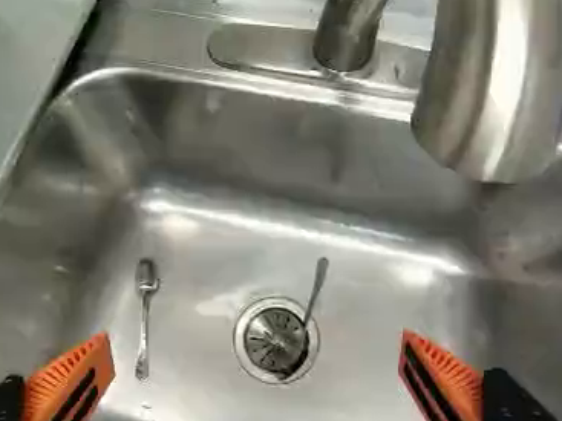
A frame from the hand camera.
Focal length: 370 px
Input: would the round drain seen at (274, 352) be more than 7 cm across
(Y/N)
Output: Y
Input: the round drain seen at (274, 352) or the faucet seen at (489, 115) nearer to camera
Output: the faucet
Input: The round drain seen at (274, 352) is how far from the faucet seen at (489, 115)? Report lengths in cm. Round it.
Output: 39 cm
